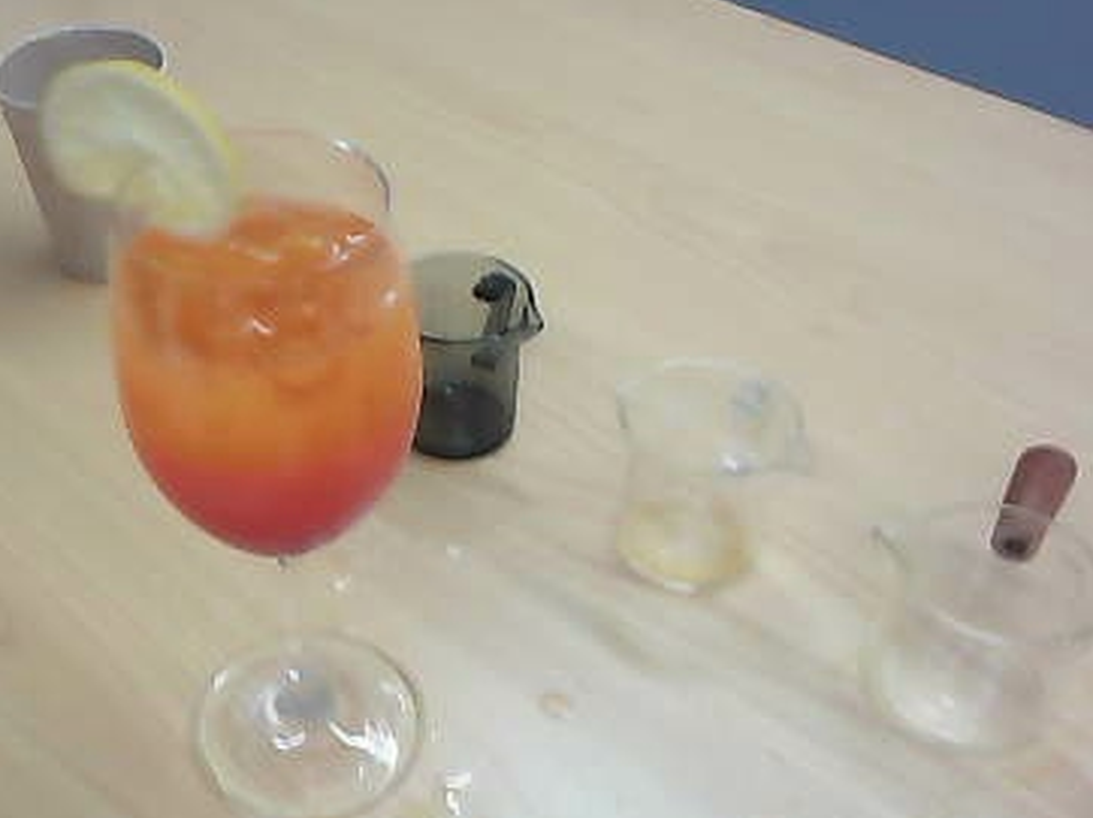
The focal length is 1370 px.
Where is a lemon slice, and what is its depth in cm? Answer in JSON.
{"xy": [128, 134], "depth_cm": 31.6}
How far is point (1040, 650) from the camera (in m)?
0.462
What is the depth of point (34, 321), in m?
0.619
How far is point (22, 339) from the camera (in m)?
0.610
